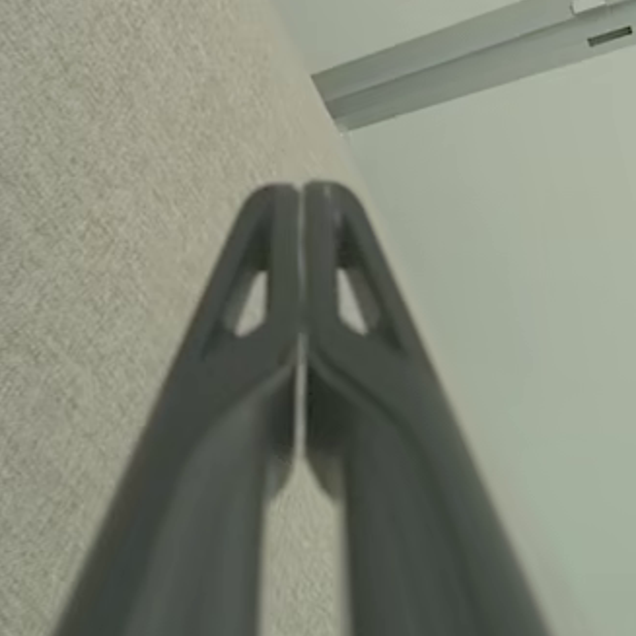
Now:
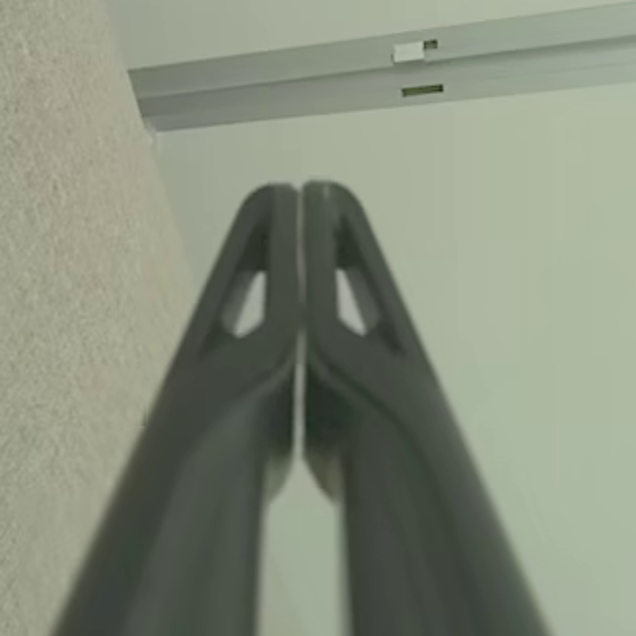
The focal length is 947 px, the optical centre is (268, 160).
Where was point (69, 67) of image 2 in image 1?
[245, 63]
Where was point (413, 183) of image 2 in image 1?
[619, 134]
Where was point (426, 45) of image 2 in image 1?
out of view
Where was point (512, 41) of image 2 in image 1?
out of view
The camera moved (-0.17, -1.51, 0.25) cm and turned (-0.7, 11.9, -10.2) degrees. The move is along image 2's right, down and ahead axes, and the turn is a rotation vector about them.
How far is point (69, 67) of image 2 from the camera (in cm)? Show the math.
In image 1: (245, 63)
Lens distortion: small
Without the rotation = (245, 63) rotated by (0.7, -11.9, 10.2) degrees = (65, 28)
Disparity in y = 28 − 67 = -39 px
Pixels from centre = 28 − 160 = -132 px
Depth = (focal length × move down − pixels from centre × move ahead) ÷ disparity = (947 × (-1.51) − (-132) × 0.25) ÷ (-39) = (-1429.97 − (-33)) ÷ (-39) = -1396.97 ÷ (-39) = 35.8 cm
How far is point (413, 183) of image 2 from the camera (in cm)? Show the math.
In image 1: (619, 134)
Lens distortion: small
Without the rotation = (619, 134) rotated by (0.7, -11.9, 10.2) degrees = (410, 166)
Disparity in y = 166 − 183 = -17 px
Pixels from centre = 166 − 160 = 6 px
Depth = (focal length × move down − pixels from centre × move ahead) ÷ disparity = (947 × (-1.51) − 6 × 0.25) ÷ (-17) = (-1429.97 − 1.5) ÷ (-17) = -1431.47 ÷ (-17) = 84.2 cm
